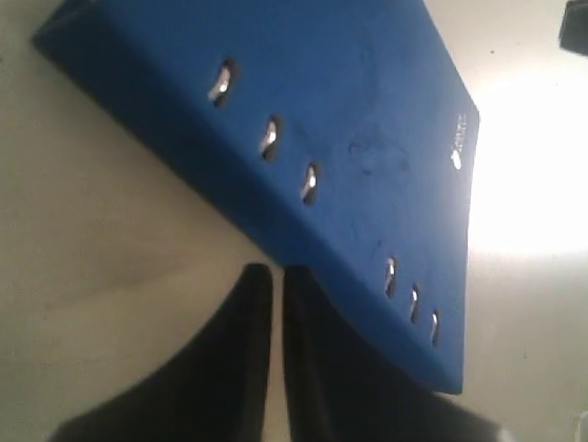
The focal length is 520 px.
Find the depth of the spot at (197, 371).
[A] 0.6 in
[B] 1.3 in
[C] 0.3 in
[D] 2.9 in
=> [D]
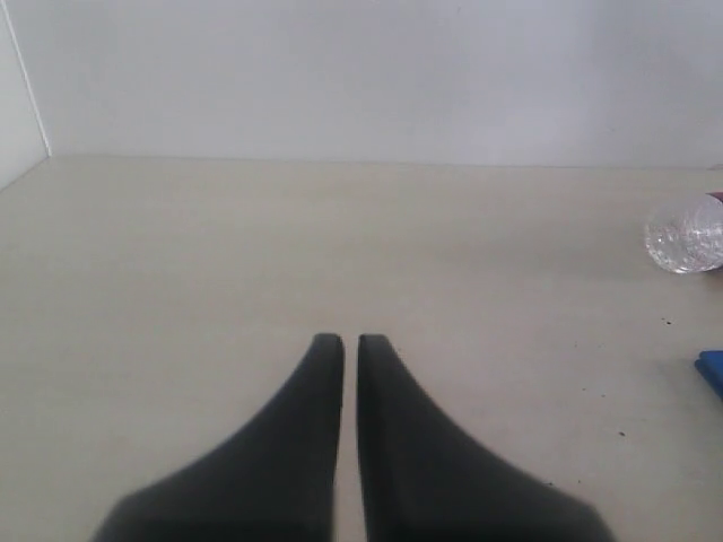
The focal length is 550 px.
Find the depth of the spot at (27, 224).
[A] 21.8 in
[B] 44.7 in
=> [A]
